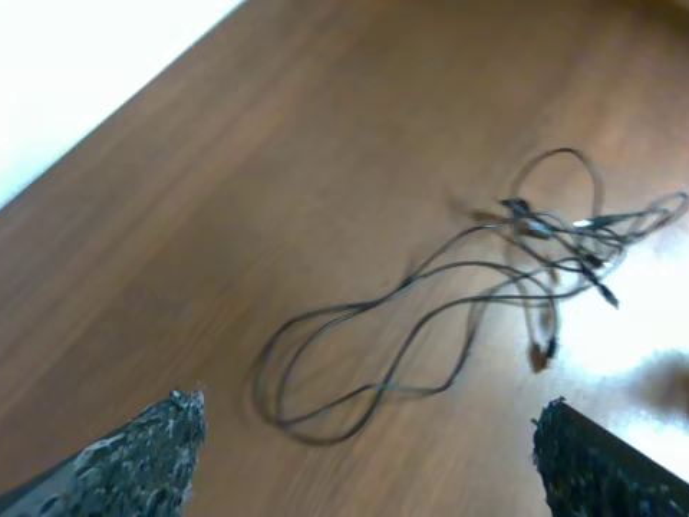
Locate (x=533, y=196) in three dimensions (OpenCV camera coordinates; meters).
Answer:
(0.227, -0.075, 0.545)

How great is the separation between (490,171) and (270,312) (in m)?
0.307

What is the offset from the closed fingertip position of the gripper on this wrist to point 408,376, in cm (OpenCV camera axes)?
(5.7, 8.1, 35.3)

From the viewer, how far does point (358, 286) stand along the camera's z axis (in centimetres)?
47.9

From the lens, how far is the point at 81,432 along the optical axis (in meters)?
0.406

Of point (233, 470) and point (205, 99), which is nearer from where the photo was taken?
point (233, 470)

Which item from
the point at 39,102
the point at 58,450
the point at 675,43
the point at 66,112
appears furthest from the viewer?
the point at 675,43

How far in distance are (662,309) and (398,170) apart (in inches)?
13.43

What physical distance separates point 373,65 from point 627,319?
43.3cm

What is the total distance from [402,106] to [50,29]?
1.191 ft

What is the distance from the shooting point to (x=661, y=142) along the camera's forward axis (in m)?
0.601

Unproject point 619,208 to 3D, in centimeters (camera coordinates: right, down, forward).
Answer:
(34.0, -6.1, 55.1)

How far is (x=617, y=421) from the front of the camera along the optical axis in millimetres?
449

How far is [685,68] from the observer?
665 millimetres

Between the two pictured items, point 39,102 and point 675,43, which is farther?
point 675,43

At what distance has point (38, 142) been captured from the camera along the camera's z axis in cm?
47.6

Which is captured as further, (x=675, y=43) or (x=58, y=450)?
(x=675, y=43)

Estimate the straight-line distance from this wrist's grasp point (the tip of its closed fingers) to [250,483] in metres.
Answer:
0.355

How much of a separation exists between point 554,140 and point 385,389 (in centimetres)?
38.9

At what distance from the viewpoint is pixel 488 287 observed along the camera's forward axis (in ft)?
1.615

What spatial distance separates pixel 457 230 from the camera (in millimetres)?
516

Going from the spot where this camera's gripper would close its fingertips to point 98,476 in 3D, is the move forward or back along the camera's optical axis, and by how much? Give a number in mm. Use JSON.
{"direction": "back", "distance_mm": 30}

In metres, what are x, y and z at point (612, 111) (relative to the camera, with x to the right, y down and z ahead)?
(0.368, -0.202, 0.613)

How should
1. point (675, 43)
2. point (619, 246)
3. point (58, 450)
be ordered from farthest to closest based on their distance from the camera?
1. point (675, 43)
2. point (619, 246)
3. point (58, 450)

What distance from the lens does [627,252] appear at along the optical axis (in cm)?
52.8

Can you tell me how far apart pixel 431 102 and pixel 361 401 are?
375 millimetres

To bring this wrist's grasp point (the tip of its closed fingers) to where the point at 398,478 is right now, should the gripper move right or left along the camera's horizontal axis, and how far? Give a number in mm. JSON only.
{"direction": "right", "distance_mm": 43}
